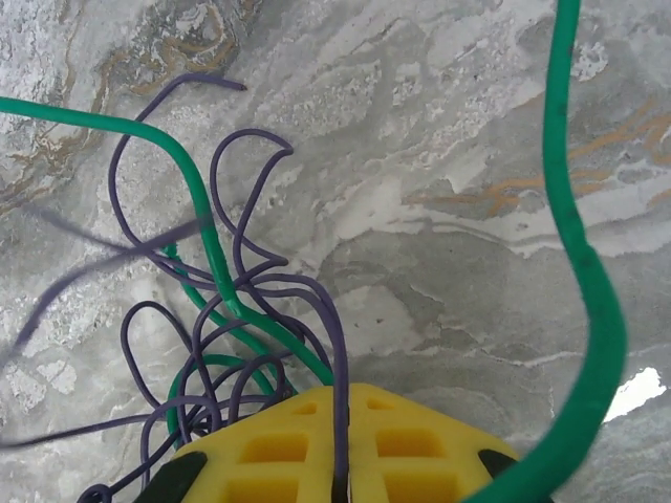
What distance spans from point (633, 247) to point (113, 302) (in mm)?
153

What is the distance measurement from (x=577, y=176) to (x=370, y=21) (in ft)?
0.224

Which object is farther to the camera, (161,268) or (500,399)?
(161,268)

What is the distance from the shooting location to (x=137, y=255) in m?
0.133

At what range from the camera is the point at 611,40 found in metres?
0.097

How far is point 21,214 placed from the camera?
145 millimetres

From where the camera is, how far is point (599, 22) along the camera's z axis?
0.098 m

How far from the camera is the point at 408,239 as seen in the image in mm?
111

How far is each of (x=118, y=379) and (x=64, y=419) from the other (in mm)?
29

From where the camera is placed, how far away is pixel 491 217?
10.6cm

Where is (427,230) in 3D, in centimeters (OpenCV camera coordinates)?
(2.4, -0.6, 11.0)

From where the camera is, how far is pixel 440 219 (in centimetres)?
10.9

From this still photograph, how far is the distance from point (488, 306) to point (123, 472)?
0.131 metres

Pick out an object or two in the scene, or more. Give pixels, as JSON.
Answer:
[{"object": "green strand", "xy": [592, 303]}, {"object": "single purple strand", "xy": [333, 334]}]

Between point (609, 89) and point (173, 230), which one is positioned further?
point (173, 230)

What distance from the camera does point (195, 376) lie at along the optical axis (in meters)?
0.128

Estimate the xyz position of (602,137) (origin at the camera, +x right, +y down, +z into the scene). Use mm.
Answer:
(65, -28, 99)
